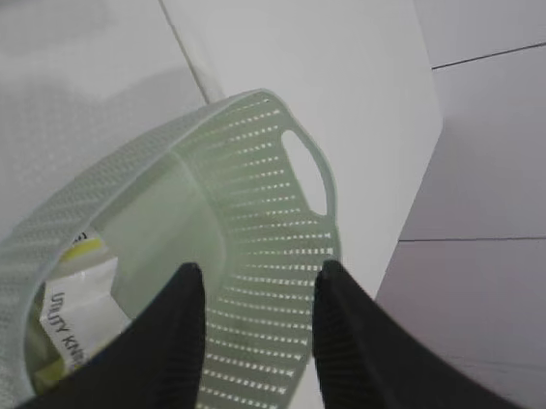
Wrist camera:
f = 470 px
1. Looking at this photo, would you say the spot at pixel [51, 125] is nearer to the camera than the spot at pixel [470, 343]? Write 1 for yes and 0 for no.
1
2. The spot at pixel [76, 230] is it farther from camera than the spot at pixel [126, 374]? Write 1 for yes and 0 for no.
1
3. How far is the spot at pixel [149, 136] from me, looking through this camera?
roughly 243 mm
4. At what distance from the camera does the spot at pixel [520, 304] appear?
roughly 912 mm
